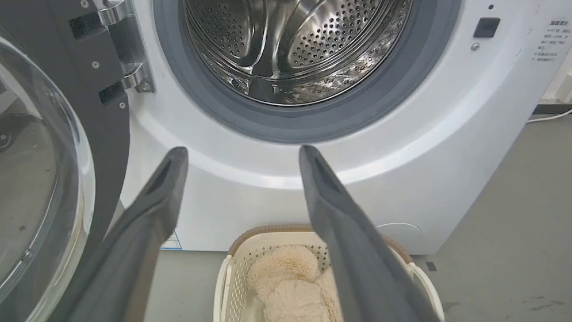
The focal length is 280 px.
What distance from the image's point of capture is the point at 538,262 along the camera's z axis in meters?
0.653

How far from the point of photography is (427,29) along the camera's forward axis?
32.6cm

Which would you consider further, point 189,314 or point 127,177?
point 189,314

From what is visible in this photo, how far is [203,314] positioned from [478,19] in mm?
628

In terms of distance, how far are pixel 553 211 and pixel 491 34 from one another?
0.657 m

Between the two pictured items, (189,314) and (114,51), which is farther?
(189,314)

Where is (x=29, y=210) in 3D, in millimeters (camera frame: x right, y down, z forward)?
(-253, 51, 247)

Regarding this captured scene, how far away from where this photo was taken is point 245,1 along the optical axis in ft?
1.984

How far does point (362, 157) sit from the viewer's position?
0.447 m

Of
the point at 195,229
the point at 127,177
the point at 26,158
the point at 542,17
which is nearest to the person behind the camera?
the point at 26,158

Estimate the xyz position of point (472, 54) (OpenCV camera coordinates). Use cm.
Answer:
(22.0, -12.7, 34.4)

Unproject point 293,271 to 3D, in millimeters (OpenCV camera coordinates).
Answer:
(10, 189, 501)

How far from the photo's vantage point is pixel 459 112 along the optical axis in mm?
389

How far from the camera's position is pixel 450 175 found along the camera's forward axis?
454 mm

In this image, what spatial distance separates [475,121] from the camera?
1.267 ft

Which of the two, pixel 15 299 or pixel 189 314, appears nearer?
pixel 15 299

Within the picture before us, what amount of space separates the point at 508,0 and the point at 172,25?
370 millimetres

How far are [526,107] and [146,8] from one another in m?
0.479

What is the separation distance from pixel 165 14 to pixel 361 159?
0.339 m

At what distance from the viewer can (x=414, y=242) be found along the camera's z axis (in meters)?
0.586

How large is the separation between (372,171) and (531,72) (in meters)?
0.224

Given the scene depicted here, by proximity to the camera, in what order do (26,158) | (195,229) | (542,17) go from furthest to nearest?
1. (195,229)
2. (542,17)
3. (26,158)

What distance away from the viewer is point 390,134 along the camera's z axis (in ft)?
1.384
